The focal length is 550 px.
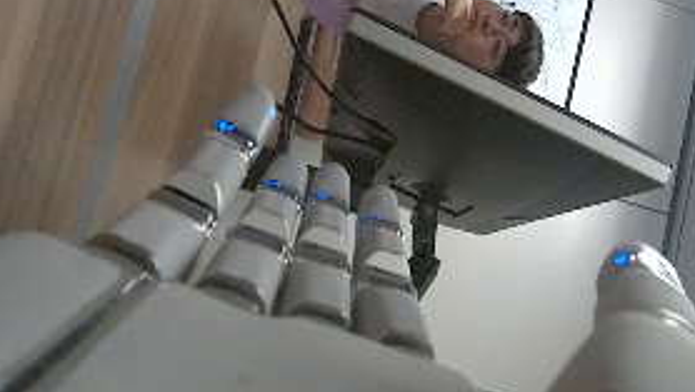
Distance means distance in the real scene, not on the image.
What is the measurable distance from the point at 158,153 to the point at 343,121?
0.403 meters

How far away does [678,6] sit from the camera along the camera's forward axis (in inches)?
84.81

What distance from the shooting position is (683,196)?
7.042ft

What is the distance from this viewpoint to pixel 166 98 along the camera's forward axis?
1.082 feet

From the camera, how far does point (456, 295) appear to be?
7.424ft

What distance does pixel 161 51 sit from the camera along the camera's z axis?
30.6 cm

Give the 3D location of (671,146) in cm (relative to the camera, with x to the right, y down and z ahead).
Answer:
(139.5, -19.9, 219.8)

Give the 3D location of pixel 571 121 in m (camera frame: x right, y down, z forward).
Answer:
(0.231, -0.071, 0.538)

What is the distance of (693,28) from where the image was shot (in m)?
2.166

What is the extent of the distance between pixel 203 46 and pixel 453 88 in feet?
0.856

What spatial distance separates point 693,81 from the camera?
2.180 metres

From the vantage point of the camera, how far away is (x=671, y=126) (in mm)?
2188

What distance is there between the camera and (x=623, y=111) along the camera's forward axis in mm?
2173

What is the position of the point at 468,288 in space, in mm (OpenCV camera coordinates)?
(516, 355, 2262)
